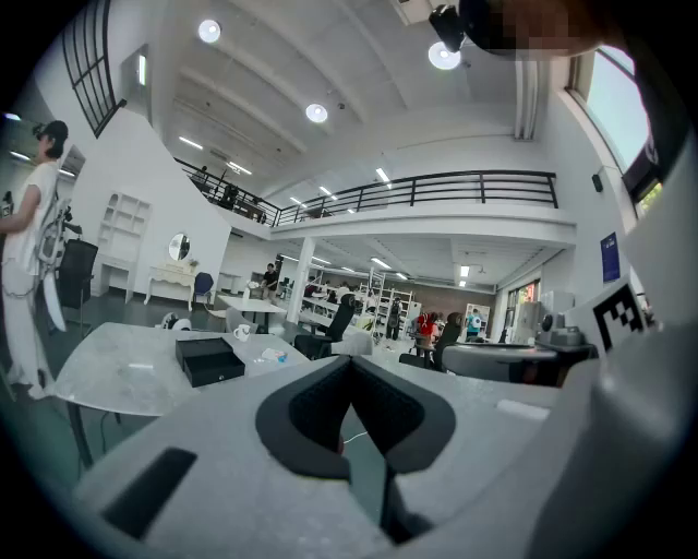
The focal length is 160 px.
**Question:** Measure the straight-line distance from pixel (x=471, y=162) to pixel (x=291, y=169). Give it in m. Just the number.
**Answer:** 6.651

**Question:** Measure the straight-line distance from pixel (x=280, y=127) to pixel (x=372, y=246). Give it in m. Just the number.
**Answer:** 5.712

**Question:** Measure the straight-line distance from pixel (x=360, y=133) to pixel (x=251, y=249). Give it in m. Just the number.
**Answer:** 5.756

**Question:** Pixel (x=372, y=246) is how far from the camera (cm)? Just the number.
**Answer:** 438.7

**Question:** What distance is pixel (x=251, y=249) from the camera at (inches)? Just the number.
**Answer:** 231.0

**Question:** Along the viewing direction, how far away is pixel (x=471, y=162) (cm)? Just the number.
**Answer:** 282.7

